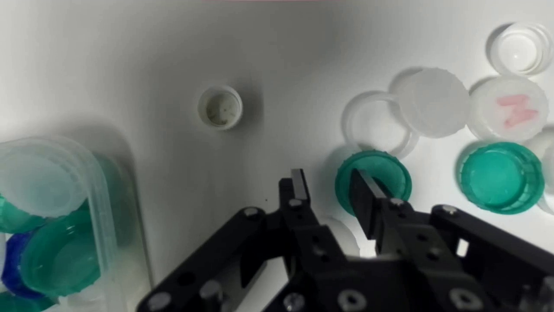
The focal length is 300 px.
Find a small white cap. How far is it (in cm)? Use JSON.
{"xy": [508, 115], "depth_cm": 16.7}
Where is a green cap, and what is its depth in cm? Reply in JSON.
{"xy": [58, 268], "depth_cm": 14.4}
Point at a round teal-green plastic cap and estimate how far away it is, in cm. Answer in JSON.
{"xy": [500, 181], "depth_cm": 17.3}
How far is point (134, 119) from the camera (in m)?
0.189
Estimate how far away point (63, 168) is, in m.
0.143
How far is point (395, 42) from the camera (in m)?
0.182
